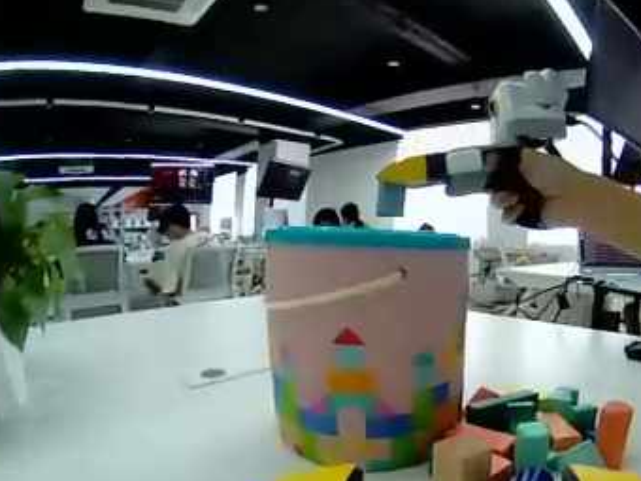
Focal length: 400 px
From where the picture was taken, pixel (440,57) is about three hundred eighty-five centimetres away.
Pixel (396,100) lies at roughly five hundred eleven centimetres from the camera.
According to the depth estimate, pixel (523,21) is two hundred eighty-three centimetres from the camera.
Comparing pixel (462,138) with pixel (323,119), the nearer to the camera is pixel (462,138).
